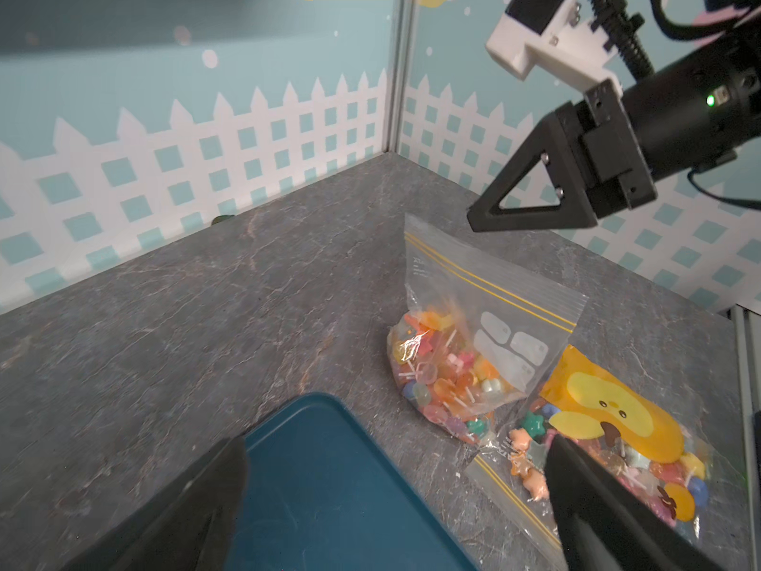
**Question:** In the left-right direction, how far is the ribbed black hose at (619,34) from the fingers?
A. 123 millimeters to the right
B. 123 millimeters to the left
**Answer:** A. 123 millimeters to the right

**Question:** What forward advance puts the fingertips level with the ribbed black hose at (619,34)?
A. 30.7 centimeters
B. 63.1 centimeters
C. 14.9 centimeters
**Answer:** C. 14.9 centimeters

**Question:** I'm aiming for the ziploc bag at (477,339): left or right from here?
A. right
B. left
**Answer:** A. right

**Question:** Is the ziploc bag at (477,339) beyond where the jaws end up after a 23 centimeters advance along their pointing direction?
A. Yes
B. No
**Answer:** B. No

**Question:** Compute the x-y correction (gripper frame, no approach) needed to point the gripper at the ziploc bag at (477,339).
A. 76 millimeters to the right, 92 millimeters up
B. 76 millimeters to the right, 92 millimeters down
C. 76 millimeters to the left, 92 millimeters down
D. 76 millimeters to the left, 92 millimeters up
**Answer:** B. 76 millimeters to the right, 92 millimeters down

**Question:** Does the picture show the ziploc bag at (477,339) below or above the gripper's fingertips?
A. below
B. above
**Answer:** B. above

